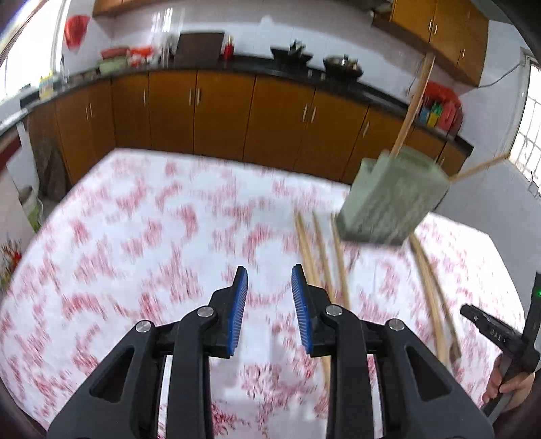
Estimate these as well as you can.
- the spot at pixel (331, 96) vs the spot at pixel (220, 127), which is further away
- the spot at pixel (220, 127)
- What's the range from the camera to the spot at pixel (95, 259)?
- 18.0 centimeters
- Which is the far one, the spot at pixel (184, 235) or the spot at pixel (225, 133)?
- the spot at pixel (225, 133)
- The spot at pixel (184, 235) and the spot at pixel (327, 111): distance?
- 127.4 centimeters
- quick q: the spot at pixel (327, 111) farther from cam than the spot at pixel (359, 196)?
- yes
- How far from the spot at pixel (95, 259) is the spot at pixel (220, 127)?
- 130.7 centimeters
